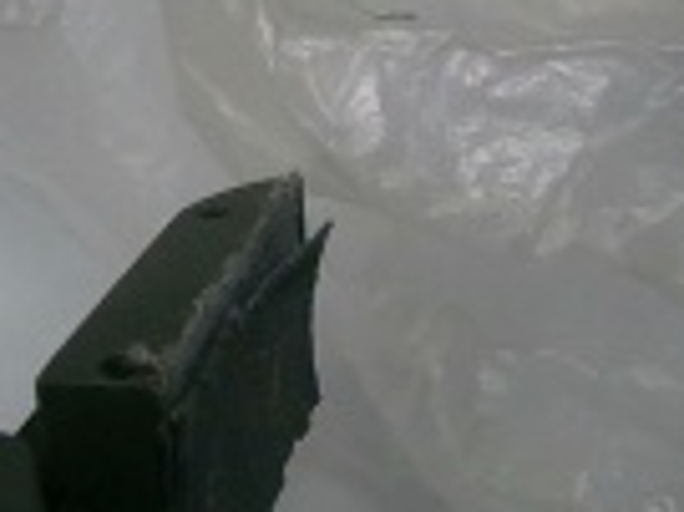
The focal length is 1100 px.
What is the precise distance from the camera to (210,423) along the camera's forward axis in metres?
0.077

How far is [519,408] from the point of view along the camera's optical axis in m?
0.182

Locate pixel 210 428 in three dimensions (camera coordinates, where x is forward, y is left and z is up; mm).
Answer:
(77, 8, -11)

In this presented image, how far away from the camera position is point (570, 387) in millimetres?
183

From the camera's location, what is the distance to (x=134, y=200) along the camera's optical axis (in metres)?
0.224

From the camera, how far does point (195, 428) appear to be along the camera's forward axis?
0.244ft

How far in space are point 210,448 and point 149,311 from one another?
11mm

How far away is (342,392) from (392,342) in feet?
0.040

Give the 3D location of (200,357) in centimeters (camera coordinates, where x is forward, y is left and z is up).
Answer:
(7.7, 0.9, -0.7)

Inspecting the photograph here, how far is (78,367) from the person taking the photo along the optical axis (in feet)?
0.244

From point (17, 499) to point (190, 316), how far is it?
1.8cm

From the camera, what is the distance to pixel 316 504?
181 millimetres

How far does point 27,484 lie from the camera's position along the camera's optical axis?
0.069 metres

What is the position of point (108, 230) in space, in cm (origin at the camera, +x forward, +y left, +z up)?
(22.1, 4.3, 0.5)

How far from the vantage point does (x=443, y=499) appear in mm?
178
